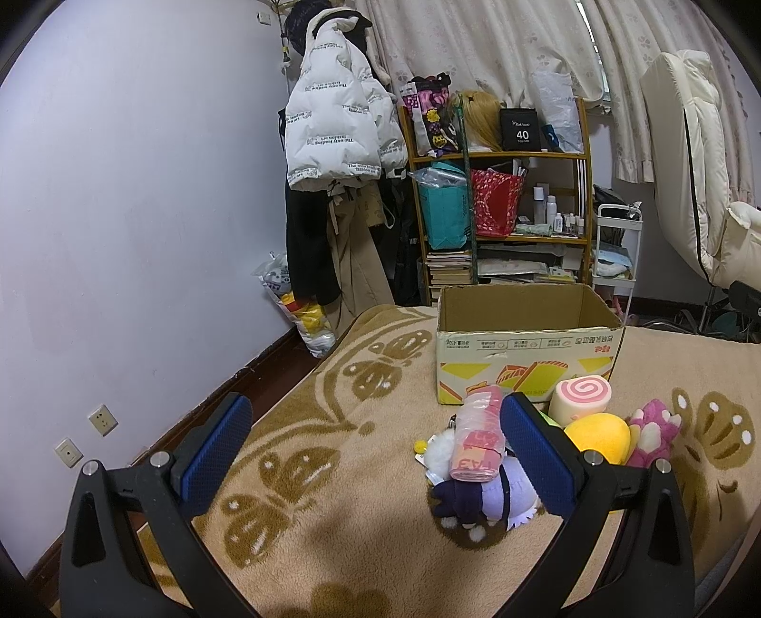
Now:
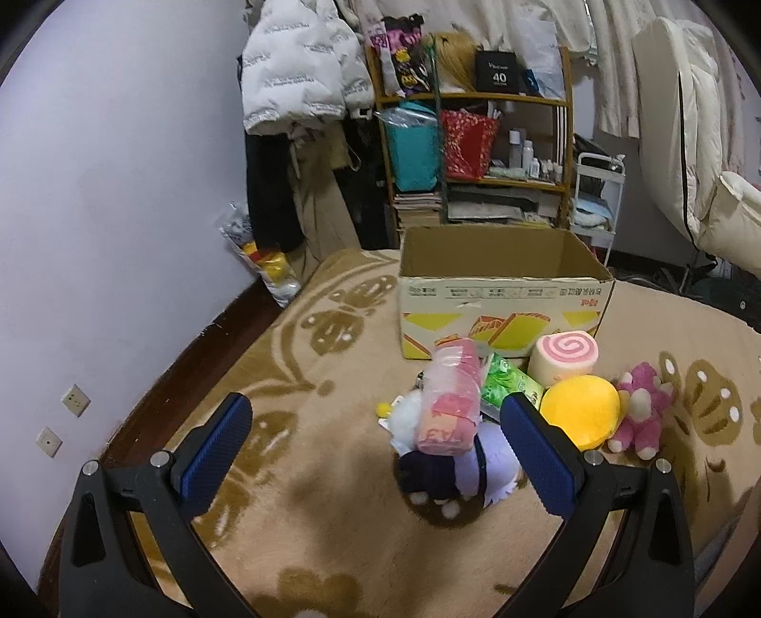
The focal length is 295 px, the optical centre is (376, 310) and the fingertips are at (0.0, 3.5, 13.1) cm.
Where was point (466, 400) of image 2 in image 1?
[493, 436]
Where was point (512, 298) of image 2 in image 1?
[534, 349]
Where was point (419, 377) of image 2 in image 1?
[452, 419]
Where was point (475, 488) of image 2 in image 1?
[500, 513]
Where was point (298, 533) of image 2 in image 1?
[335, 553]
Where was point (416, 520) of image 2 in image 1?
[445, 542]
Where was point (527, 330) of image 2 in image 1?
[547, 377]
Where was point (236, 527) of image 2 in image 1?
[274, 546]
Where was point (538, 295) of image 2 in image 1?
[556, 345]
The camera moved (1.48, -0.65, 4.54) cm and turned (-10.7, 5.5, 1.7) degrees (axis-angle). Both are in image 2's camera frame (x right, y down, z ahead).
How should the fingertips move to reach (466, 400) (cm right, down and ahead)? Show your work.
Same point in image 1: (493, 436)
Lens distortion: too large to triangulate
Depth by eye: about 22.8 cm
Right of the camera: about 7.5 cm
Down from the camera: about 7.5 cm
From the fingertips = (right, down, depth) - fingertips = (7.5, 7.5, 22.8) - (0.0, 3.5, 13.1) = (7.5, 4.0, 9.7) cm
Between the fingers? no
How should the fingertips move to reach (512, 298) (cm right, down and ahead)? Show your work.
Same point in image 1: (534, 349)
Lens distortion: too large to triangulate
Depth by eye: about 27.2 cm
Right of the camera: about 13.6 cm
Down from the camera: about -1.1 cm
From the fingertips = (right, down, depth) - fingertips = (13.6, -1.1, 27.2) - (0.0, 3.5, 13.1) = (13.6, -4.6, 14.1) cm
Between the fingers? no
